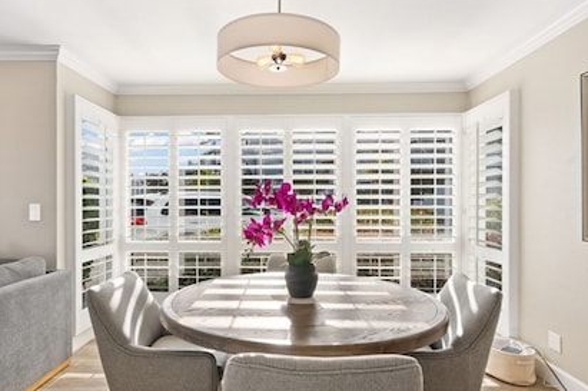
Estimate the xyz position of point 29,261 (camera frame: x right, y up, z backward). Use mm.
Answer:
(-1848, -459, -2847)

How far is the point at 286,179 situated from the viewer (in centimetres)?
418

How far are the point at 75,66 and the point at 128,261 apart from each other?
6.20 ft

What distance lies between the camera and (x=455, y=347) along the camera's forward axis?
180 centimetres

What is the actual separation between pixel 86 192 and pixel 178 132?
3.59ft

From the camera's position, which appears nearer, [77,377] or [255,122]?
[77,377]

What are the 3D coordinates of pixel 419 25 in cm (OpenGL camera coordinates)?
(82, 112, -287)

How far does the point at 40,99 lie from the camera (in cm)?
315

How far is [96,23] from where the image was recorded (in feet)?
8.99

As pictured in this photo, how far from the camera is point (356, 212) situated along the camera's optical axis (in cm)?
416

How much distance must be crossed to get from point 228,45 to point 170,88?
261 centimetres

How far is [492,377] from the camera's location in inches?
117

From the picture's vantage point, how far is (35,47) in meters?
3.10

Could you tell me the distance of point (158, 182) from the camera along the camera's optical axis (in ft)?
13.7

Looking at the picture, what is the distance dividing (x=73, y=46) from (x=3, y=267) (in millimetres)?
1688

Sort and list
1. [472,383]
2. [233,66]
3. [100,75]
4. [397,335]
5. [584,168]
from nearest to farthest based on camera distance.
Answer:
[397,335]
[472,383]
[233,66]
[584,168]
[100,75]

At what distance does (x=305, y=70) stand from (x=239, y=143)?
2.00 m

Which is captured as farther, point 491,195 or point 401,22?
point 491,195

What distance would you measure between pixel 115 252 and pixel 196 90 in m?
1.79

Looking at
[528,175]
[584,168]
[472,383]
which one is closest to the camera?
[472,383]

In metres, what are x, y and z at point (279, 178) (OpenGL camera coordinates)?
(-0.15, 0.17, -4.17)

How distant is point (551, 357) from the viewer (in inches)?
113
